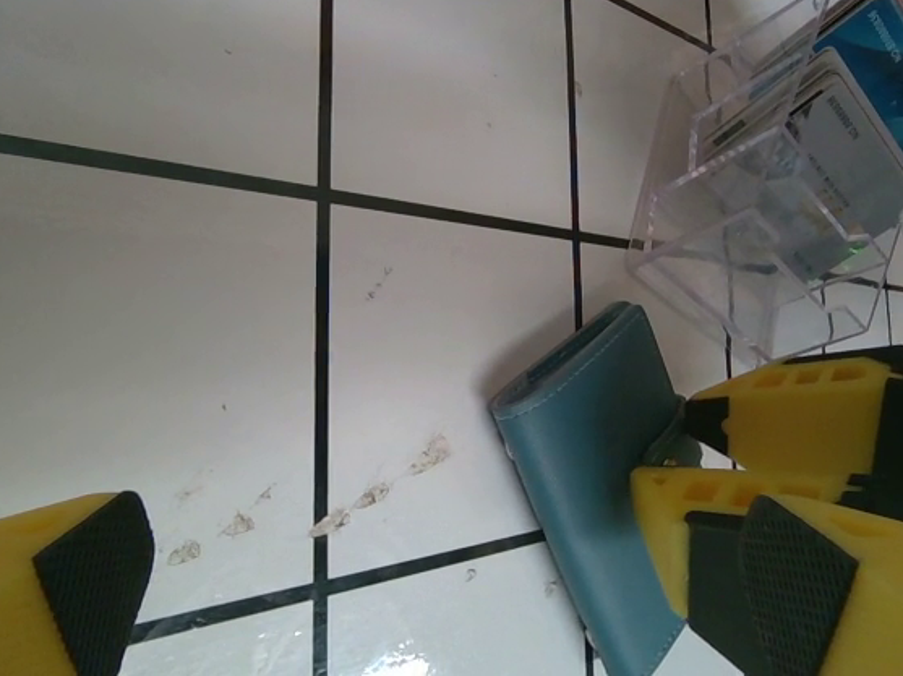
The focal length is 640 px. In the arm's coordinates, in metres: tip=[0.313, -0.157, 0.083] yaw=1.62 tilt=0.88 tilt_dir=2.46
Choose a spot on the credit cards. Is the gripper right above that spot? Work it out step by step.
Credit cards: at (877, 77)
Where the gripper would land: (248, 473)
Error right in the picture ≈ 0.214 m
Error up in the picture ≈ 0.138 m
Picture right, in the arm's axes = (cos(yaw), sin(yaw)) = (cos(1.62), sin(1.62)) = (-0.049, 0.999)
Picture up, in the arm's axes = (-sin(yaw), cos(yaw)) = (-0.999, -0.049)
Move = error right * picture right + error up * picture up = 0.214 * (-0.049, 0.999) + 0.138 * (-0.999, -0.049) = (-0.148, 0.207) m
Goal = tip + move = (0.313, -0.157) + (-0.148, 0.207) = (0.165, 0.050) m
Distance to move = sqrt((-0.148)^2 + 0.207^2) = 0.254 m
Lined up (within 0.02 m)? 0.254 >= 0.02, so no
